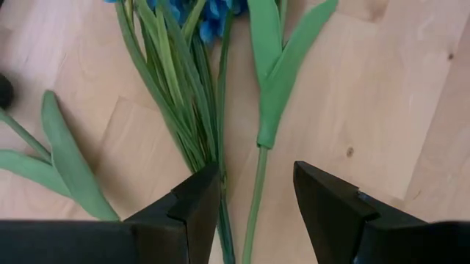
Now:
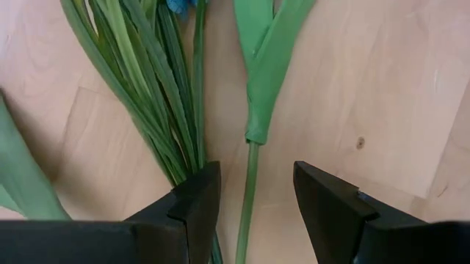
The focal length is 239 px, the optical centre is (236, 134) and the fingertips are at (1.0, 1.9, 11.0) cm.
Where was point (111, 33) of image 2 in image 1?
[157, 56]
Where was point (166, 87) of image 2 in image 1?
[197, 99]
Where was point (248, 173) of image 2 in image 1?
[257, 172]
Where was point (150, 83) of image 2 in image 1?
[185, 96]
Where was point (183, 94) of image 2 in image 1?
[209, 105]
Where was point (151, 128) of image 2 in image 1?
[183, 131]
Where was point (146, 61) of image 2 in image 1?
[183, 79]
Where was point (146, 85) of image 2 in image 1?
[181, 97]
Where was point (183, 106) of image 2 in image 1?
[209, 114]
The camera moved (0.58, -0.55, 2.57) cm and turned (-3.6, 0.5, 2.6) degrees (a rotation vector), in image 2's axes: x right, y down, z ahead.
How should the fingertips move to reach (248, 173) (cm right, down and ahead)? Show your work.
In image 1: (257, 172)
Lens distortion: small
Without the rotation = (257, 172) rotated by (3.6, -0.5, -2.6) degrees = (256, 156)
Parallax in y = 156 − 173 = -17 px
Pixels from centre = 156 − 134 = 22 px
Depth = (focal length × move down − pixels from centre × move ahead) / parallax = (239 × (-0.55) − 22 × 2.57) / (-17) = (-131.45 − 56.54) / (-17) = -187.99 / (-17) = 11.1 cm
Right of the camera = (x − centre x) × depth / focal length = (248 − 236) × 11.1 / 239 = 0.6 cm
Down from the camera = (y − centre y) × depth / focal length = (173 − 134) × 11.1 / 239 = 1.8 cm
From the fingertips = (right, down, depth) − fingertips = (0.6, 1.8, 11.1) − (1.0, 1.9, 11.0) = (-0.4, -0.1, 0.1) cm
Would the fingertips close on that exact spot? yes
